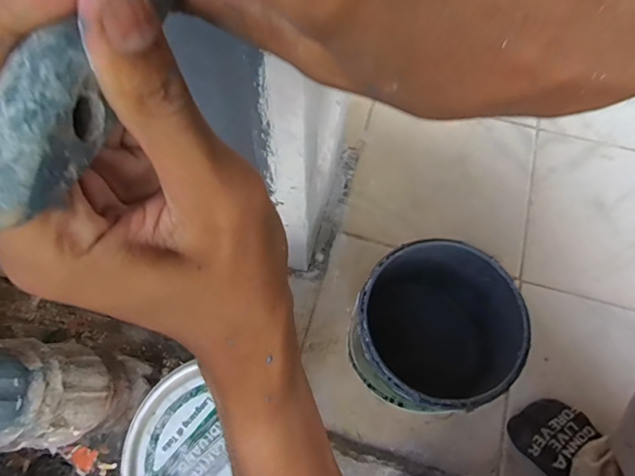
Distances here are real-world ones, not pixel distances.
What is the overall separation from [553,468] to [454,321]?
215 millimetres

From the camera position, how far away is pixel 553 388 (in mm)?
634

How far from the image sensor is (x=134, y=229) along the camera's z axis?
12.9cm

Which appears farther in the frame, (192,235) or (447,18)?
(192,235)

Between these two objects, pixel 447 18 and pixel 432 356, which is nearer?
pixel 447 18

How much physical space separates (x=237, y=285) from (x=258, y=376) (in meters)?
0.043

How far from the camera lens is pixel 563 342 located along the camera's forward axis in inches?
26.03

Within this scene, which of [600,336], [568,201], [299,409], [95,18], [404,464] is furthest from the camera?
[568,201]

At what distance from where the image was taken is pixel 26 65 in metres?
0.100

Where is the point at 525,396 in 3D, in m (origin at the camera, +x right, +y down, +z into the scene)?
(0.294, 0.224, 0.630)

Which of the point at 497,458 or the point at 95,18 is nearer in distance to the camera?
the point at 95,18

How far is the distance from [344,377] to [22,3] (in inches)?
23.93

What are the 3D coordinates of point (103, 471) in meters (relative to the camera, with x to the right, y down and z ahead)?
(-0.267, 0.293, 0.558)

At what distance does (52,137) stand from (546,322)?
71.9cm

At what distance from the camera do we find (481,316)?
0.607 metres

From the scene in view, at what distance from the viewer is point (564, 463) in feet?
1.853

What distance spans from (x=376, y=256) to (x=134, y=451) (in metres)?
0.429

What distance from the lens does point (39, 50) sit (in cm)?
10.1

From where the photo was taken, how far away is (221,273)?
0.135m

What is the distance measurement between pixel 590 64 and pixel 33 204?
156mm

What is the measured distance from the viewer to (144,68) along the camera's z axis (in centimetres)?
10.9

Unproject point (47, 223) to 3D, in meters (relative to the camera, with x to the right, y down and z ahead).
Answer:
(-0.068, -0.004, 0.113)

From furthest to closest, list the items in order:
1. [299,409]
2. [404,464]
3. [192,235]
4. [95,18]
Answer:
[404,464], [299,409], [192,235], [95,18]
